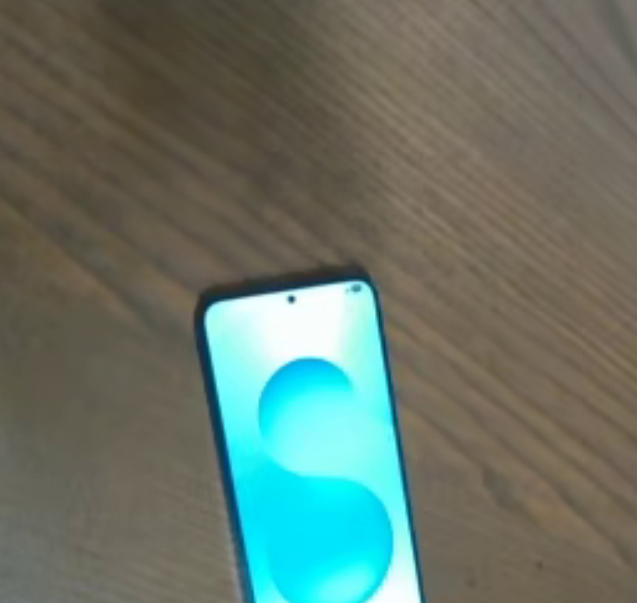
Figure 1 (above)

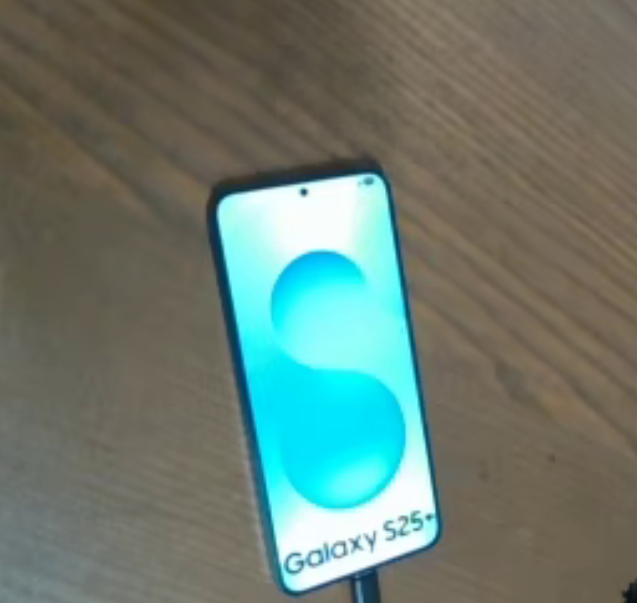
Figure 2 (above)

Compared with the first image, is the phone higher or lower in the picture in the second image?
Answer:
higher
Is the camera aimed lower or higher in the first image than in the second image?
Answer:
higher
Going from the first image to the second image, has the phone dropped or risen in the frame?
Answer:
risen
